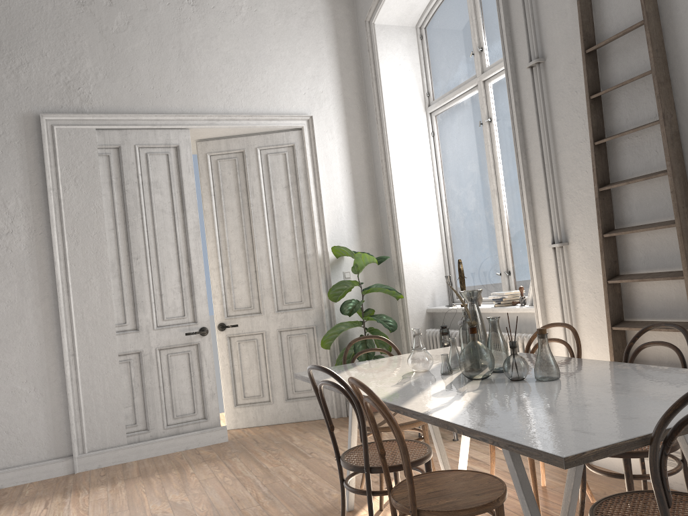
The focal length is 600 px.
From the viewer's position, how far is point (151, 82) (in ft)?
17.3

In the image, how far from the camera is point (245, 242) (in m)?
5.77

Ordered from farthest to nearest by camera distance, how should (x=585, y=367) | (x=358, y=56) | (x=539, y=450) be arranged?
(x=358, y=56) > (x=585, y=367) > (x=539, y=450)

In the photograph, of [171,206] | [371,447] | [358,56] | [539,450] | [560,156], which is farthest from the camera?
[358,56]

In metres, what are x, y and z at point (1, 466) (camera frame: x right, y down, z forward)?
(-2.65, 1.58, 4.62)

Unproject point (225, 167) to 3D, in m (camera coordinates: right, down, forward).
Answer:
(-1.16, -0.93, 5.81)

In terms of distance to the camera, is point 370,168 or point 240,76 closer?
point 240,76

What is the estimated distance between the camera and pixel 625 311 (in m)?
3.33

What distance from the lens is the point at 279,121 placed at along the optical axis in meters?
5.69

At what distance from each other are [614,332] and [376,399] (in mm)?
1859

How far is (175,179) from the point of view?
533cm

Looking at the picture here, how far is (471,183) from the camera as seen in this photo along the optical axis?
5401mm

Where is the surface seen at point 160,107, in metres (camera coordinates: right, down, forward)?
(-1.62, -1.38, 5.29)

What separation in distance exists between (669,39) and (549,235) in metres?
1.31

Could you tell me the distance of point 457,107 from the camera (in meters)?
5.49

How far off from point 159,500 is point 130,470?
3.08 feet

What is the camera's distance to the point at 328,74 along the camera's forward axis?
234 inches

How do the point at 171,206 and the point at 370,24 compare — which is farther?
the point at 370,24

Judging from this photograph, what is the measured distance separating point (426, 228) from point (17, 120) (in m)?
3.69

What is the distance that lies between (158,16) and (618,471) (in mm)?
5081

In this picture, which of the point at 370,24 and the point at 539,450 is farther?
the point at 370,24

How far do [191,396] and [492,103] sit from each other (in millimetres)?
3623

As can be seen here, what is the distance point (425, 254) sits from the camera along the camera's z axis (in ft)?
19.0
